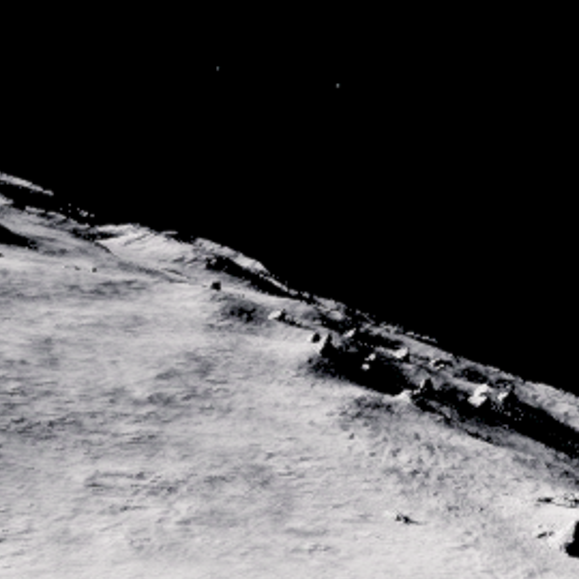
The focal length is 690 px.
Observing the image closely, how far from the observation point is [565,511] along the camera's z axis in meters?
50.4

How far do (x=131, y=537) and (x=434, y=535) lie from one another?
20810mm

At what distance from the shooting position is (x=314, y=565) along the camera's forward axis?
97.1ft

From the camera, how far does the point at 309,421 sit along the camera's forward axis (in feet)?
222

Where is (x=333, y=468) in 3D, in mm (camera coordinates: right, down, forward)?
(3490, 14733, 53957)

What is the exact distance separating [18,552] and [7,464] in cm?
1143

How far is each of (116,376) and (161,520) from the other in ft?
114

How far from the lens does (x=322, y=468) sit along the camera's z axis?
53.4m

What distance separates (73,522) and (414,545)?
776 inches

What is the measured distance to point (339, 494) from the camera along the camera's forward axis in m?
47.5

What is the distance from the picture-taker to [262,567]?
27840 mm

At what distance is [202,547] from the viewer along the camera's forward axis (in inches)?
1159

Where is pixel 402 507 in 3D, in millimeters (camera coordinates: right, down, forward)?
(7875, 15600, 47183)

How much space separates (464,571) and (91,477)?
2086cm

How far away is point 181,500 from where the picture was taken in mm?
37686

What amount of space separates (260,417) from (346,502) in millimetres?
20023

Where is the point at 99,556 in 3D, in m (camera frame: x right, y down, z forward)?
(-7.66, 10.88, 25.52)

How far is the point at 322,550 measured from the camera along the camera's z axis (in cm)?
3283
